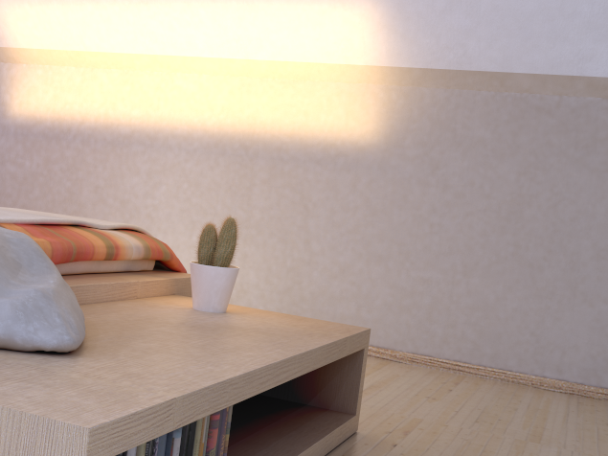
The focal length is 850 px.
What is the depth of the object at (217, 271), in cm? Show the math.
Edge pixels: (225, 219), (225, 312)
Physical span ≈ 26.7 cm
Span in pixels = 312 - 219 = 93 px
Depth = focal length * physical span / span in pixels = 850 * 26.7 / 93 = 244.0 cm
